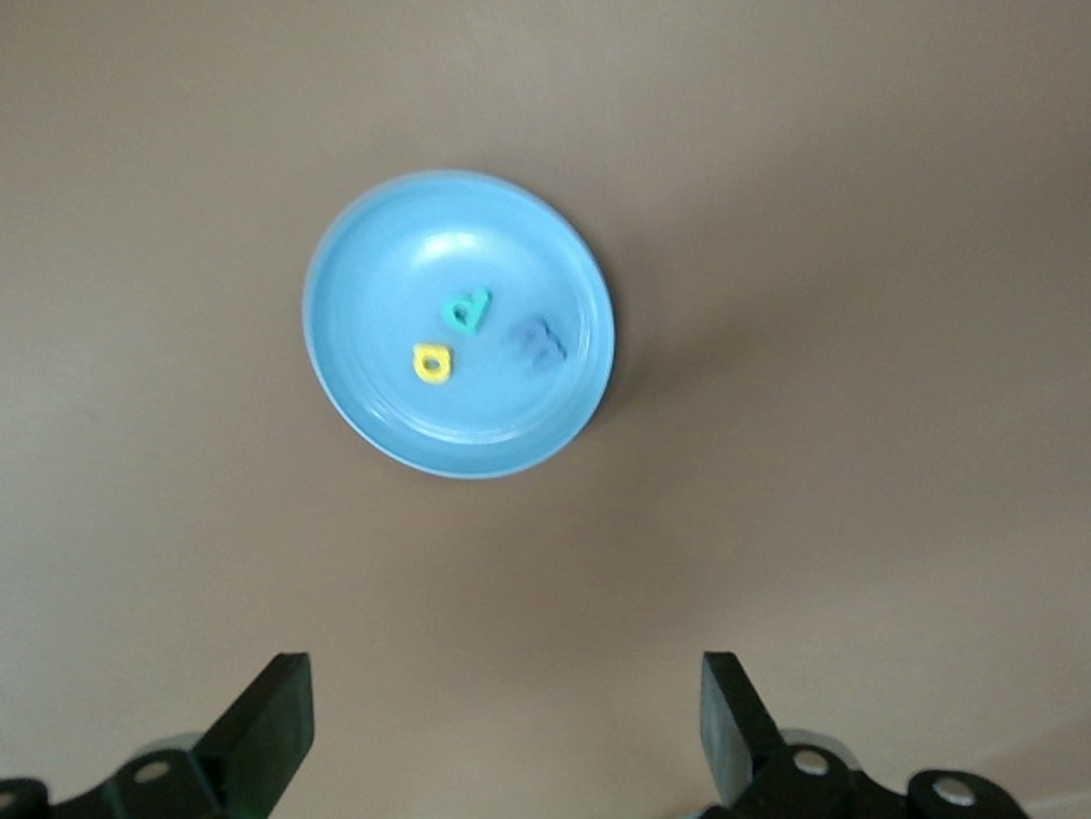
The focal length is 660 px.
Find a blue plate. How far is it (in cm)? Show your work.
Position in the image: (461, 316)
Endpoints: (388, 182), (529, 465)
Apparent size = √((529 − 388)² + (465 − 182)²) = 316 px
Real size ≈ 20.0 cm
Depth = focal length × real size / apparent size = 660 × 20.0 / 316 = 41.8 cm
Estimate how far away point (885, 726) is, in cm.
54.1
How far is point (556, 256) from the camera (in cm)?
40.7
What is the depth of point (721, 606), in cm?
50.9
